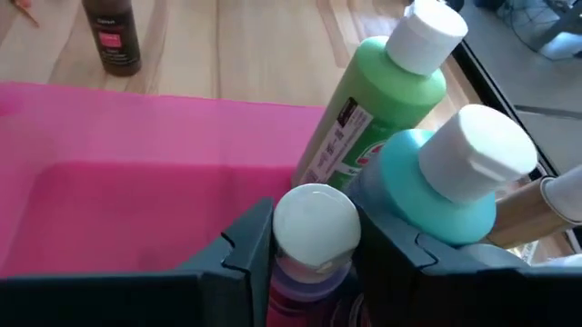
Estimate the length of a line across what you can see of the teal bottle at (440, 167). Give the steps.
Real span ≈ 4.5 cm
Edges: (400, 132), (494, 215)
Span in pixels = √((494 − 400)² + (215 − 132)²) = 125 px
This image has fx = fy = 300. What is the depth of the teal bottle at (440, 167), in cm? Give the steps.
Depth = focal length × real span ÷ span in pixels = 300 × 4.5 ÷ 125 = 10.8 cm
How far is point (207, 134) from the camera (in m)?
0.222
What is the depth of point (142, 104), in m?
0.191
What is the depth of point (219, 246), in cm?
6.7
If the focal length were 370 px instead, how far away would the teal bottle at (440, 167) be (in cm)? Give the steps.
Depth = focal length × real span ÷ span in pixels = 370 × 4.5 ÷ 125 = 13.3 cm
